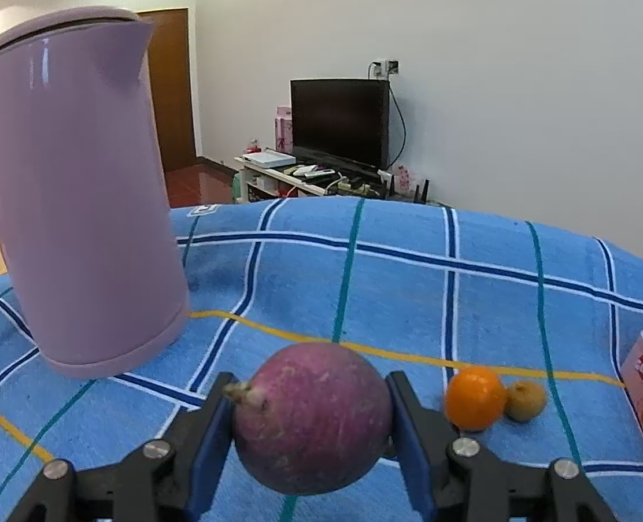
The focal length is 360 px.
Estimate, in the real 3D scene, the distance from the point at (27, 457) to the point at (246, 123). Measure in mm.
The distance is about 3190 mm.
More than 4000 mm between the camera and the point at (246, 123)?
nope
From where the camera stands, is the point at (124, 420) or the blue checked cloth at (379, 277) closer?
I'd say the point at (124, 420).
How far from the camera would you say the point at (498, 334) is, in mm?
Somewhere near 232 mm.
